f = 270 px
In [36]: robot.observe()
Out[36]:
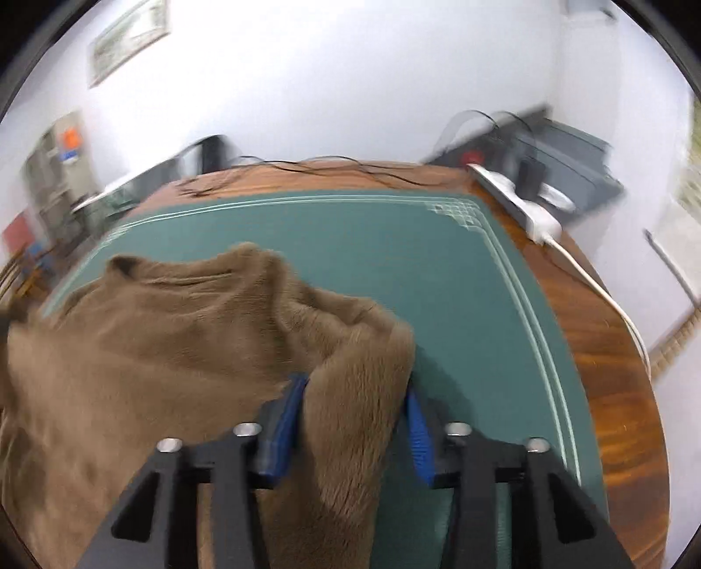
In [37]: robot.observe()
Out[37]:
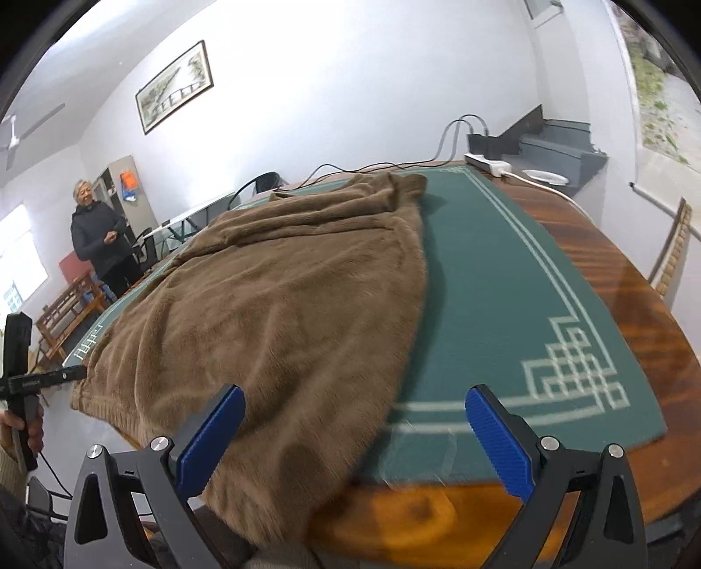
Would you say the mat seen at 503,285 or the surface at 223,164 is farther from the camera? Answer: surface at 223,164
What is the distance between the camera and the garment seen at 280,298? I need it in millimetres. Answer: 234
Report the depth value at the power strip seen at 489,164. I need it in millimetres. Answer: 553
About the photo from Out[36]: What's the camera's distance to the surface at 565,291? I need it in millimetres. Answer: 237
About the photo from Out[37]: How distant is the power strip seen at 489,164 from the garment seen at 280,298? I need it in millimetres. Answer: 624
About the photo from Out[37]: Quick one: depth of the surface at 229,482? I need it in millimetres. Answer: 109
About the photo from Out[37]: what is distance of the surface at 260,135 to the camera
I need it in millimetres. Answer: 1973
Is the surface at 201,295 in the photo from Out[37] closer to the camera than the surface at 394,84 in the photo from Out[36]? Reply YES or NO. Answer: YES
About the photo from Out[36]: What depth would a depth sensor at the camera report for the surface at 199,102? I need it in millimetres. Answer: 1352
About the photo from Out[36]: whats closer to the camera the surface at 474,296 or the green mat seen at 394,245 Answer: surface at 474,296
